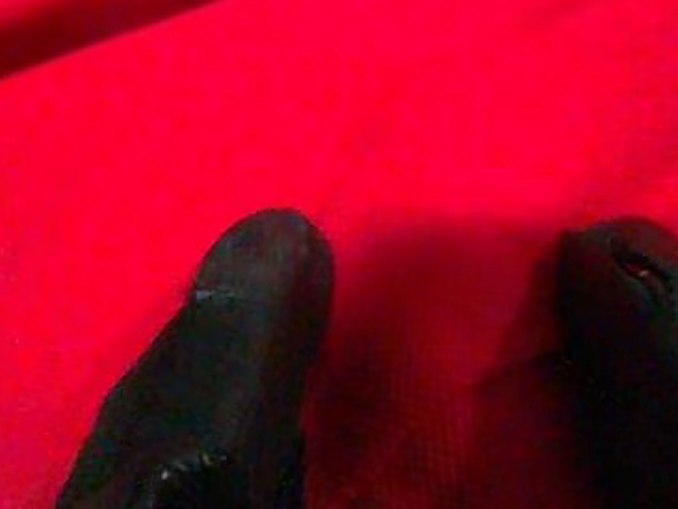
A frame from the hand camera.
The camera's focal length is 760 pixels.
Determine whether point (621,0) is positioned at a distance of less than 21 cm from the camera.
yes
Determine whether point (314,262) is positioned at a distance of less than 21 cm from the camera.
yes
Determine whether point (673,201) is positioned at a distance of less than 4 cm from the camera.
no
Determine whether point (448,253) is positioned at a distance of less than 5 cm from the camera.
no
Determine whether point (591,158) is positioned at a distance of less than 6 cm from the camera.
no
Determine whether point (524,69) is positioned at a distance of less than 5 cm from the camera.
no
